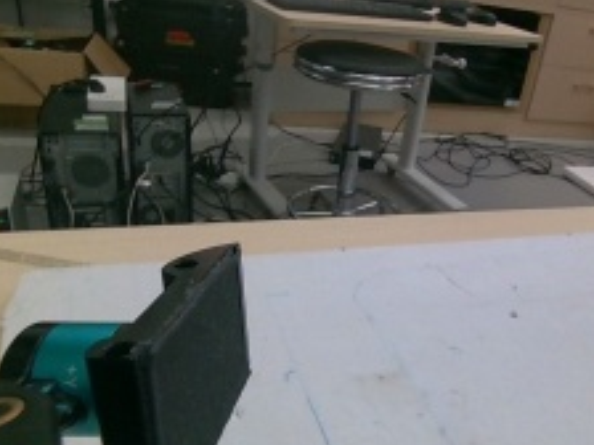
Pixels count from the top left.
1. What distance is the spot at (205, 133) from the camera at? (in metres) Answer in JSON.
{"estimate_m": 2.49}
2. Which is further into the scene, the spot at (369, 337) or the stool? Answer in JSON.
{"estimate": "stool"}
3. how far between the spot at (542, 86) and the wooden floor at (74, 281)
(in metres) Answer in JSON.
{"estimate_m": null}
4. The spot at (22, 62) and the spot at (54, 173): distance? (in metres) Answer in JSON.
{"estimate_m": 1.09}
